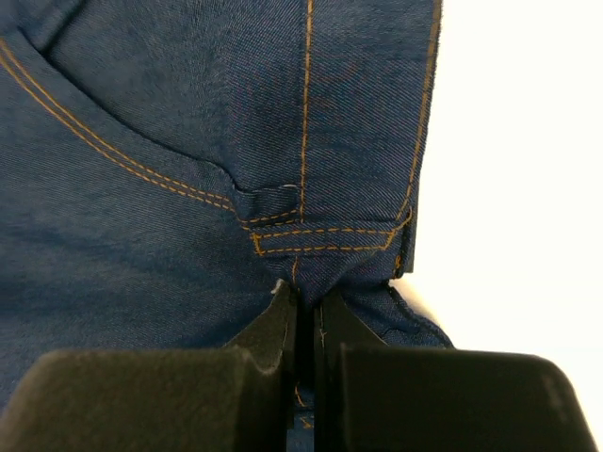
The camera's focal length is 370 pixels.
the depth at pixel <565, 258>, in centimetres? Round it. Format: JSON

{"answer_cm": 15}

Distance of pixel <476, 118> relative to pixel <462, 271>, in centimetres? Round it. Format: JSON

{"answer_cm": 6}

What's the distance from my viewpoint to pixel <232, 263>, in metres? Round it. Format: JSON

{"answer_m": 0.16}

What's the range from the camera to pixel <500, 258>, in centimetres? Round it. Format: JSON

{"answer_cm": 15}

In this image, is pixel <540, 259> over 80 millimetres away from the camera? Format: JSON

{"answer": true}

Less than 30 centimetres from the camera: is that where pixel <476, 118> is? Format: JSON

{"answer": true}

